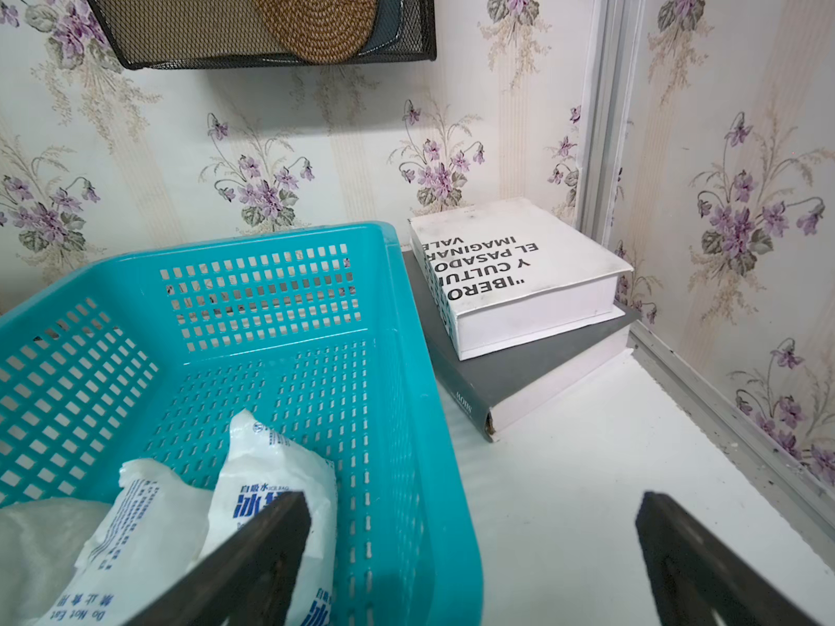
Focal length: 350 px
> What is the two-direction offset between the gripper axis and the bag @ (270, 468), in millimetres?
112 left and 74 down
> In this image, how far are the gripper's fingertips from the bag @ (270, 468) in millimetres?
154
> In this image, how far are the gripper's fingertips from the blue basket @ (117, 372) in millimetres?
348
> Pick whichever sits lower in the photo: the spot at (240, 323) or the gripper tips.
the gripper tips
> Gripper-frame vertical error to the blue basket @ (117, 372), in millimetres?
83 down
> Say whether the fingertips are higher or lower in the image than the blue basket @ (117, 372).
lower
